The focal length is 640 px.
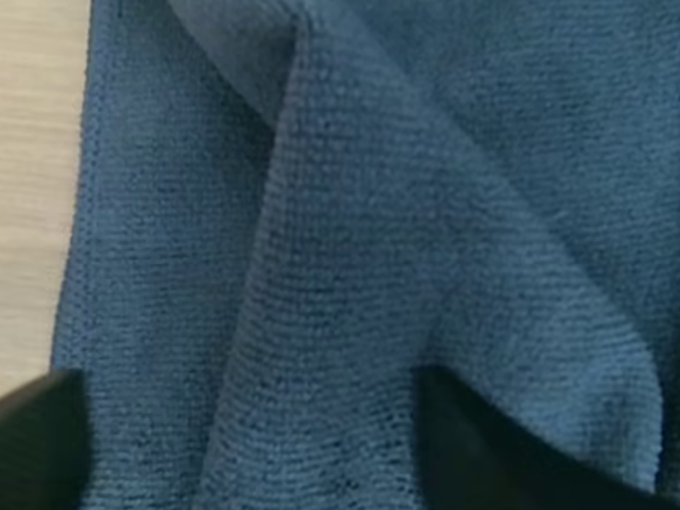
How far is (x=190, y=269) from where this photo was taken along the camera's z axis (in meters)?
0.143

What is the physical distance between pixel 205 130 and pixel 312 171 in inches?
1.96

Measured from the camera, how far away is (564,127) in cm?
14.4

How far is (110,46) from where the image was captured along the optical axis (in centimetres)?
15.9

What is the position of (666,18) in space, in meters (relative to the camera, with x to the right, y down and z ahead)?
(0.075, -0.055, 0.147)

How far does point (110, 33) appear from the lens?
0.159 m

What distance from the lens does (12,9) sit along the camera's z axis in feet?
0.524

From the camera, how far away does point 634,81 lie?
0.146 m

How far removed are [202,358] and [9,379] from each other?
55 mm

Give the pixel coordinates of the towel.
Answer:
(359, 220)

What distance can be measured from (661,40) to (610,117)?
22 millimetres

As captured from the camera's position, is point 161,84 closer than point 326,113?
No

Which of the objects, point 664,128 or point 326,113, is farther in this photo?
point 664,128

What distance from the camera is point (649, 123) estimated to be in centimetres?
14.5

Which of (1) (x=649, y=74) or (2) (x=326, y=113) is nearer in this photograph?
(2) (x=326, y=113)

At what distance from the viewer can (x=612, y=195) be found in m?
0.144

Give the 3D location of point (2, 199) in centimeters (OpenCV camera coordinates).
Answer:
(-8.5, -1.4, 15.7)

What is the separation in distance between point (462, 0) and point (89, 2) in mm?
95
